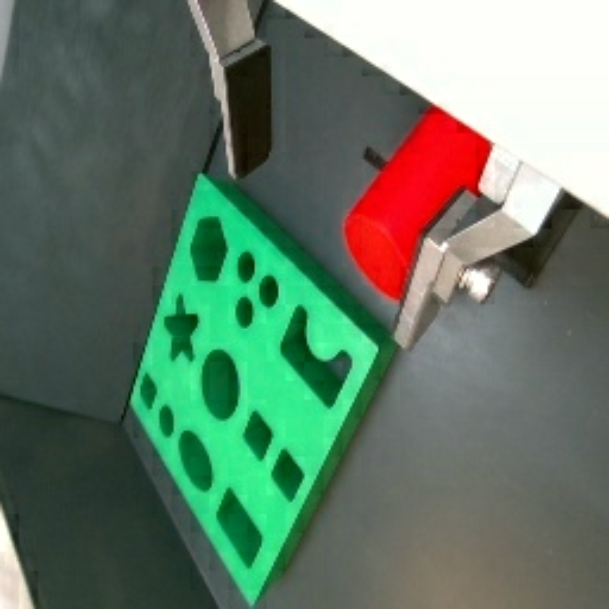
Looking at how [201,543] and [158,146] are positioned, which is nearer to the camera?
[158,146]

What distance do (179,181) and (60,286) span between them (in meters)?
0.182

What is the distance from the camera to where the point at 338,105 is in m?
0.350

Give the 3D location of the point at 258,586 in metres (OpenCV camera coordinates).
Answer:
(-0.037, 0.196, 0.346)

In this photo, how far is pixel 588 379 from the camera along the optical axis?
0.250 meters

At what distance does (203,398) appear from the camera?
0.382m

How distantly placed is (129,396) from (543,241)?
51.7 cm

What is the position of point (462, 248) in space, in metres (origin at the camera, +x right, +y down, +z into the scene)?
(0.045, -0.012, 0.101)

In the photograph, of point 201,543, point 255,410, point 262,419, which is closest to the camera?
point 255,410

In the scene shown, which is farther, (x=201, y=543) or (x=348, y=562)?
(x=201, y=543)

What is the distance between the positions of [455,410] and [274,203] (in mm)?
228

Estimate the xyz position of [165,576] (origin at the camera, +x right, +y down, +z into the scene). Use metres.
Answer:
(-0.159, 0.244, 0.445)

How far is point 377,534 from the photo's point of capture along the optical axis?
33.4 centimetres

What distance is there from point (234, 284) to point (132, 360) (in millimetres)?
238

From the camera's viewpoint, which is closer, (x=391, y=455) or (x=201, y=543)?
(x=391, y=455)

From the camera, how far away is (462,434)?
0.294m

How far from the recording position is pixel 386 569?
1.080ft

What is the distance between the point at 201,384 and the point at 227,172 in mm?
182

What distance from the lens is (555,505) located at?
0.261m

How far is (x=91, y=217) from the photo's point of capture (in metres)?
0.436

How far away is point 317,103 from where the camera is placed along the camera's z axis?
362mm

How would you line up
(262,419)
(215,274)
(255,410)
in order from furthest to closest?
(215,274) > (262,419) > (255,410)
